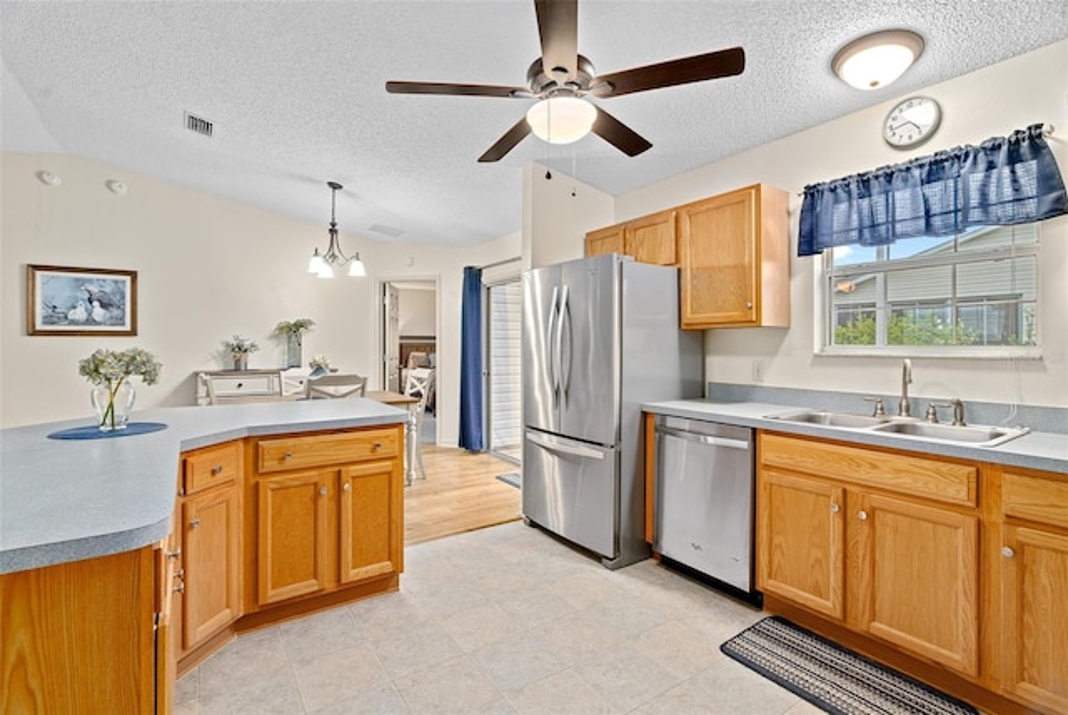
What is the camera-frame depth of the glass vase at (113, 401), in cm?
193.6
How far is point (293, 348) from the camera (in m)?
5.582
